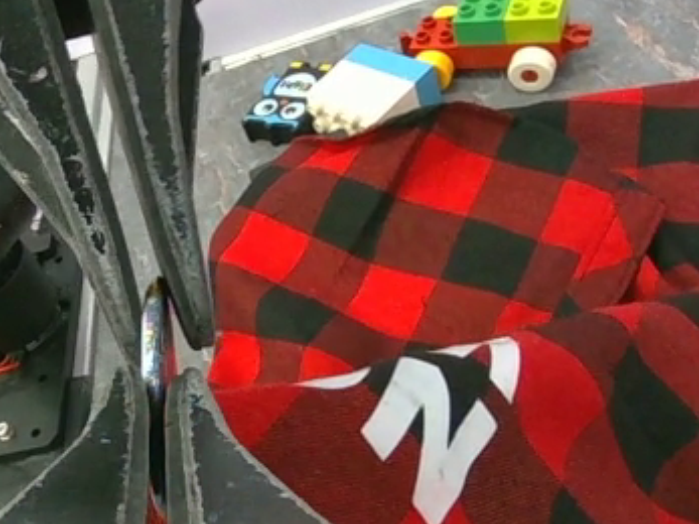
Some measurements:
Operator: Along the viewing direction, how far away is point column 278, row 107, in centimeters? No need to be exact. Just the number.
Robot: 62
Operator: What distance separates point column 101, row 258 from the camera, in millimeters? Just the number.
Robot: 140
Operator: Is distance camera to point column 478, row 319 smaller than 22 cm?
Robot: no
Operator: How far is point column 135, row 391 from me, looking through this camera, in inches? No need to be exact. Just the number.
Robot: 5
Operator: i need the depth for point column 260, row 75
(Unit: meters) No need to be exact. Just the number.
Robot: 0.68
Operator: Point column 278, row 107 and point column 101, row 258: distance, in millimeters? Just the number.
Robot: 491
